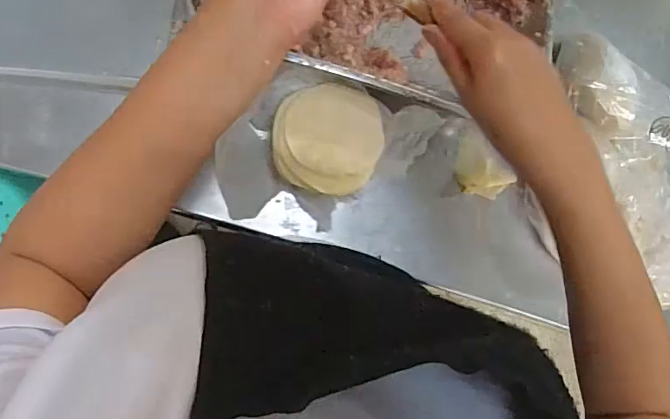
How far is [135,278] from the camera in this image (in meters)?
0.229

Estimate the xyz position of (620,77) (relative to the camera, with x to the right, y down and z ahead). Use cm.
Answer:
(30.6, -14.2, 49.3)

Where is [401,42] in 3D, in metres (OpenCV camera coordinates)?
(0.072, -0.167, 0.519)

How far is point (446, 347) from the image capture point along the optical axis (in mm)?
254

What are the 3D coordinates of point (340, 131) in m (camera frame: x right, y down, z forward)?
(0.006, -0.066, 0.455)

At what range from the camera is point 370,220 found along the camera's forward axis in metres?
0.516

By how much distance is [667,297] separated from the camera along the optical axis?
524 mm

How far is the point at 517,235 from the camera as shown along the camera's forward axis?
0.567 m

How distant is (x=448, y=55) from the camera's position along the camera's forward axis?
344 mm

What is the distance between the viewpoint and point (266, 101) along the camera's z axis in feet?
1.527

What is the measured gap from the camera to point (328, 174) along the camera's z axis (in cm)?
45.1

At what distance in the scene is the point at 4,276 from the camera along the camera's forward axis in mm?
277
